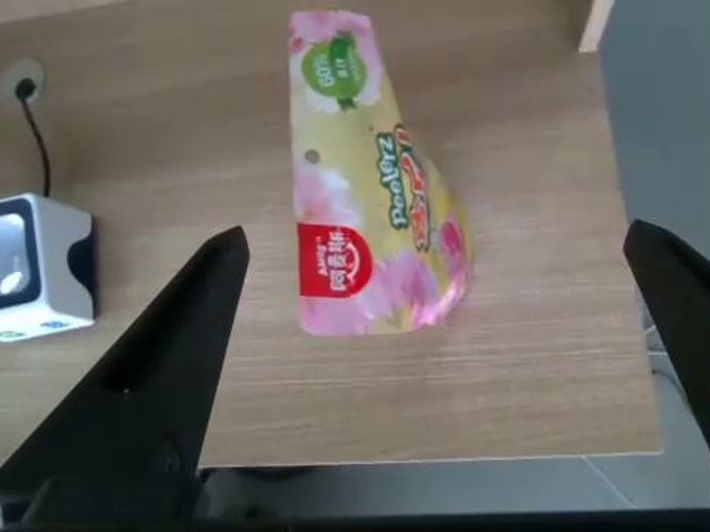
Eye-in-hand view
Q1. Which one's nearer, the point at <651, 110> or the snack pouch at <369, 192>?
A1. snack pouch at <369, 192>

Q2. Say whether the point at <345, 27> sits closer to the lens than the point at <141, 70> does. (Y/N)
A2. Y

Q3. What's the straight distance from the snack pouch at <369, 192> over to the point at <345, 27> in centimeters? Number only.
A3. 10.4

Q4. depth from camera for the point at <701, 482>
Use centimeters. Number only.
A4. 90.1

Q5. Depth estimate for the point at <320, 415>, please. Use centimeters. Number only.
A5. 39.9

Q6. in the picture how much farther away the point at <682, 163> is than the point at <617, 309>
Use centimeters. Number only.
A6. 66.0

